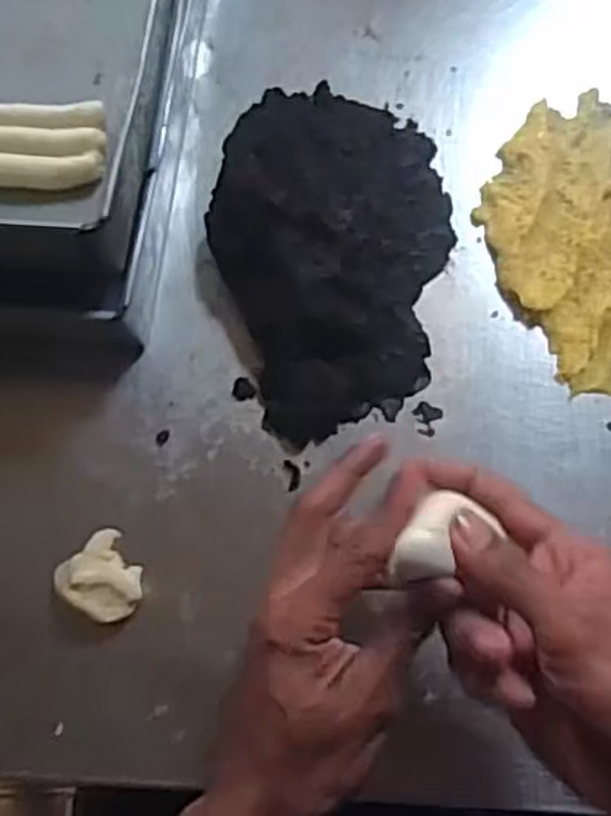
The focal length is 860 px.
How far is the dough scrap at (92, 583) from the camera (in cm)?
45.2
